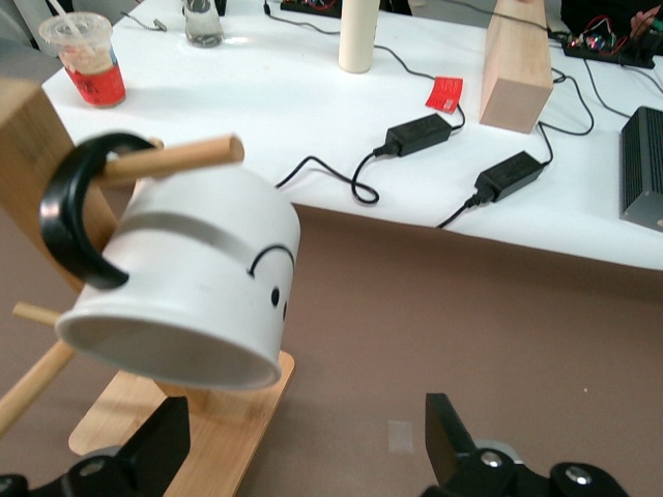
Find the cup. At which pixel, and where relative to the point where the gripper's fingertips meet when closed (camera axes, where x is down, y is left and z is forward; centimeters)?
(198, 280), offset (-5.2, 4.2, -1.0)

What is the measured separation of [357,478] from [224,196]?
311 millimetres

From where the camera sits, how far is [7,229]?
50.6cm

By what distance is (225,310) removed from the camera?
0.15 metres

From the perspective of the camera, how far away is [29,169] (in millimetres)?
141

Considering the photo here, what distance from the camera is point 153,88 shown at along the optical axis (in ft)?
2.37

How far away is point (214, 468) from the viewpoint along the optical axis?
356 millimetres

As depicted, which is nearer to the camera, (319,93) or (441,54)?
(319,93)

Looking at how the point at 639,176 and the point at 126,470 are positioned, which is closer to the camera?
the point at 126,470

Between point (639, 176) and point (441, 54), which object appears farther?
point (441, 54)

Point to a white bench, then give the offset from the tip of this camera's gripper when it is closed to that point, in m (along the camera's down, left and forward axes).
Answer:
(311, 114), offset (-0.308, 0.031, 0.547)

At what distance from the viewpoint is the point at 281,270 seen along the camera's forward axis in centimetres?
18.7

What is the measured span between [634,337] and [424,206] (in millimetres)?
309

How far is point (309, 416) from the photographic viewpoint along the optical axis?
400 mm

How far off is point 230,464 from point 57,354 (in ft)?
0.76

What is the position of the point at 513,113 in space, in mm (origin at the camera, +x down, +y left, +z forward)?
(-248, -317, 707)

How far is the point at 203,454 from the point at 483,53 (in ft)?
3.11

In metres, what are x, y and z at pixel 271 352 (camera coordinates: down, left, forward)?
(0.042, 0.026, 0.168)

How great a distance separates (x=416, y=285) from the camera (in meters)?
0.50
